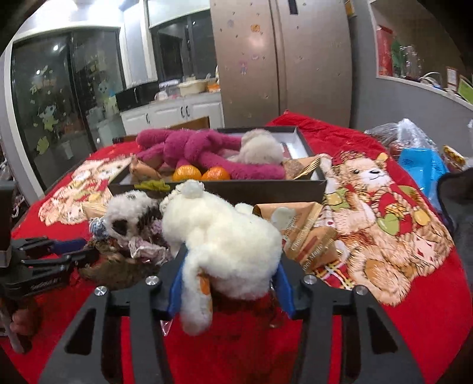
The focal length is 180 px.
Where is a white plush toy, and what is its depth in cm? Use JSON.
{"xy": [235, 250], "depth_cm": 9.2}
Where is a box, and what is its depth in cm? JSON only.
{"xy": [265, 191], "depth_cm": 20.6}
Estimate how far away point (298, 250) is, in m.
0.143
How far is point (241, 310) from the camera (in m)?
0.126
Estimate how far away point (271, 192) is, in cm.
20.5
